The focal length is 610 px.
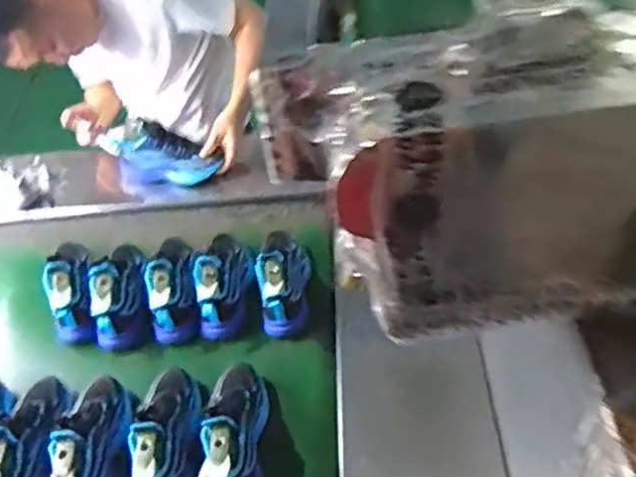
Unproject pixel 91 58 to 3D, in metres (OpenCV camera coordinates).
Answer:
(-0.597, -0.475, 1.703)

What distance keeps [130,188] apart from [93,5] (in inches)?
16.36

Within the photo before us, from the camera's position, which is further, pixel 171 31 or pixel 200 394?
pixel 171 31

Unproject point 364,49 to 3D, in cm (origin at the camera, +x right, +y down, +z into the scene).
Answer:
(3.4, -13.6, 44.9)

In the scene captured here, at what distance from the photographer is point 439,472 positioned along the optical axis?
37.56 inches

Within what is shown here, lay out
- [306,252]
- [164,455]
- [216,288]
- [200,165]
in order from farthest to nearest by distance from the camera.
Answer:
[200,165], [306,252], [216,288], [164,455]

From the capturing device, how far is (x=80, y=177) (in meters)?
1.592

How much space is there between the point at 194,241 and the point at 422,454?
0.779m

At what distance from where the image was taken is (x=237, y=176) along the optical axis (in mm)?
1464

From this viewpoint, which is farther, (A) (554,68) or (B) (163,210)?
(B) (163,210)

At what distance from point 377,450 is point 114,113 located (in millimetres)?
1132

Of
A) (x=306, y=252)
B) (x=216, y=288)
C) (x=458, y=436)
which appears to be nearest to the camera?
(x=458, y=436)

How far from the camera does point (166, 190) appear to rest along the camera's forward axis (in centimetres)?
144.3

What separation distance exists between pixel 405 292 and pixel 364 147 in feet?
0.463

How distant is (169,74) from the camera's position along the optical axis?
1.528 meters

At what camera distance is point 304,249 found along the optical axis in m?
1.205

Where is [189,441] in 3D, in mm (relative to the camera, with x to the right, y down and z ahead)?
(-198, 314, 929)

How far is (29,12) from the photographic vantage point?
1263 mm

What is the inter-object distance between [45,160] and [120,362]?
673 millimetres

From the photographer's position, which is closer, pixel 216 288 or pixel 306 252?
pixel 216 288

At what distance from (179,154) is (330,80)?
1.045 meters

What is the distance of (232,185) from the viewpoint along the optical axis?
146.3 centimetres

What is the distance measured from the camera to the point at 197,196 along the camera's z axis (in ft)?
4.769
